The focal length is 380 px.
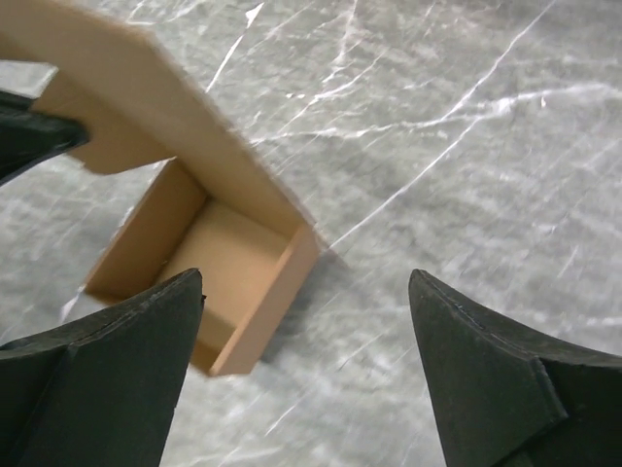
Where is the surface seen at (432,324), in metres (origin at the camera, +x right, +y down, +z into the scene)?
(0.036, 0.029, 0.119)

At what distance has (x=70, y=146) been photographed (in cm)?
19.9

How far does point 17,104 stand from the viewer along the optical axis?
178mm

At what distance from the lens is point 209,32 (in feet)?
1.134

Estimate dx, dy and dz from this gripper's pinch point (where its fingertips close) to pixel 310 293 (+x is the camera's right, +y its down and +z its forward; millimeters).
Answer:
(-1, 29, 144)

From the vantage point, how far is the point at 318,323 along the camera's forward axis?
28.9cm

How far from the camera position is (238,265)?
290 millimetres

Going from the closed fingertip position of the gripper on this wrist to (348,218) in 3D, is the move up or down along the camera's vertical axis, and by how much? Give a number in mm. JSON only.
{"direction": "up", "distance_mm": 29}

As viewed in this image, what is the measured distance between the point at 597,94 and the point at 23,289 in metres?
0.495

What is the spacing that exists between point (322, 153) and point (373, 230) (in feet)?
0.250

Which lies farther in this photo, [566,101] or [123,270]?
[566,101]

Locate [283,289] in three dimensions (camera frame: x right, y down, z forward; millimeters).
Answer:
(-22, 37, 243)

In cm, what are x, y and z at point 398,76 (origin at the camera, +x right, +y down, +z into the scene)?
(6.8, -13.0, 32.0)

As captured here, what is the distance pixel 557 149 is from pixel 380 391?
23.0cm

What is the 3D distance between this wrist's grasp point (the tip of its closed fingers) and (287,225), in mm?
105

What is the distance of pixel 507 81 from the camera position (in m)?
0.310

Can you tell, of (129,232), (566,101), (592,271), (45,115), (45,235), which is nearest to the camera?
(45,115)

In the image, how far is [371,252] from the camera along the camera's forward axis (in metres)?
0.294

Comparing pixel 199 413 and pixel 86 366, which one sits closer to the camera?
pixel 86 366

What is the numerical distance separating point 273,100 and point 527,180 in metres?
0.215

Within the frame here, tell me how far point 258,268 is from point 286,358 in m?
0.071

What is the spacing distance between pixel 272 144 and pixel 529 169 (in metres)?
0.205

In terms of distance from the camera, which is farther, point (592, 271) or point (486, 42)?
point (486, 42)

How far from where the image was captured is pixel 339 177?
0.308 meters

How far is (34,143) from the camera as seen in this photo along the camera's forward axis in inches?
7.38

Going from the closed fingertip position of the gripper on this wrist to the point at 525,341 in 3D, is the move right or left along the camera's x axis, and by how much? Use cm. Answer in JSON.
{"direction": "right", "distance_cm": 4.8}

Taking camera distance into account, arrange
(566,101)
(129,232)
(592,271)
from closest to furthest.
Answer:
(129,232) → (592,271) → (566,101)
